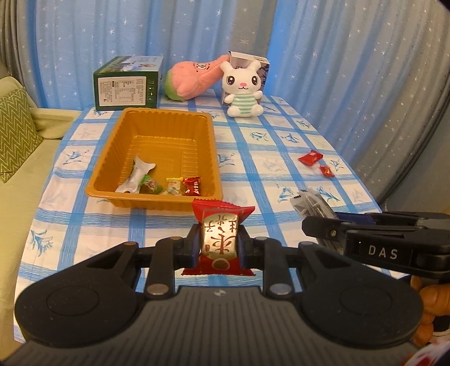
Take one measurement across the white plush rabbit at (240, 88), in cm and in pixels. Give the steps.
Physical size ≈ 11.4 cm
Edges: (223, 89), (260, 87)
Size in pixels = sqrt((260 - 223)^2 + (89 - 87)^2) = 37 px
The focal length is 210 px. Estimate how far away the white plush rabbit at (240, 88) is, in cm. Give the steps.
Distance = focal length * physical size / size in pixels = 210 * 11.4 / 37 = 64.7 cm
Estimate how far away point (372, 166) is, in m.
1.127
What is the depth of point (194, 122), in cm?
49.2
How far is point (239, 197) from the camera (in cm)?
41.2
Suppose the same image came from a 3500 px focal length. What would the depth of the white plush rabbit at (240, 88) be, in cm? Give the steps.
Distance = focal length * physical size / size in pixels = 3500 * 11.4 / 37 = 1078.4 cm
